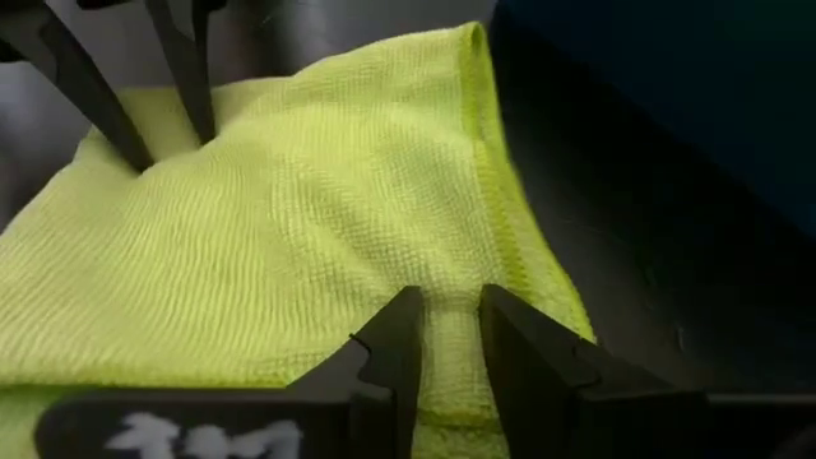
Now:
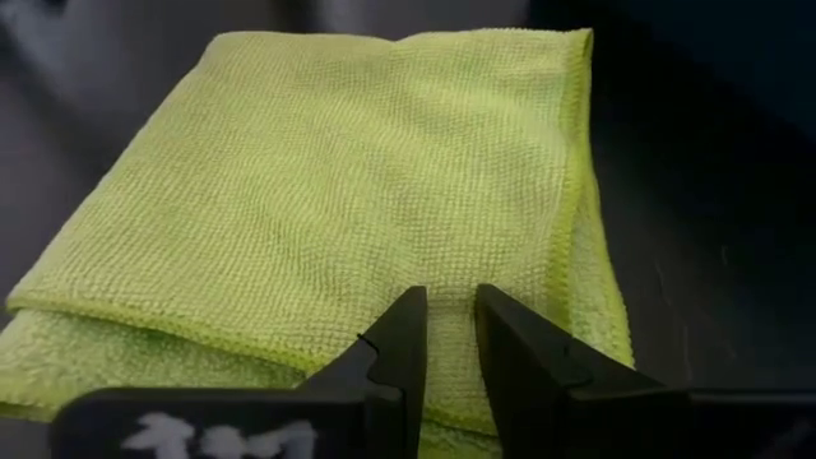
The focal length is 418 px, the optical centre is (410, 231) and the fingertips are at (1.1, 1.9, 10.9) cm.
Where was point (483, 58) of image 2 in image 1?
[381, 70]
